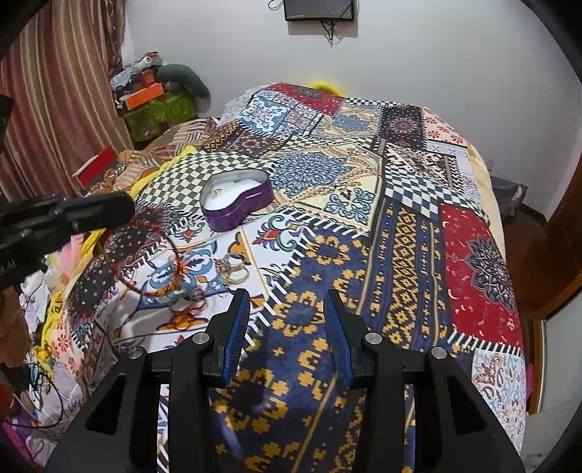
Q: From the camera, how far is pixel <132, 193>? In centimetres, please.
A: 46cm
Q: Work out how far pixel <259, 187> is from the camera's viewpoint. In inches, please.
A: 11in
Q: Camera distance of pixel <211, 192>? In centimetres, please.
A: 31cm
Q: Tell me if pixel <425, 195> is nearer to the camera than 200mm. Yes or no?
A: no
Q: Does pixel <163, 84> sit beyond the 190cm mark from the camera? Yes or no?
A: no
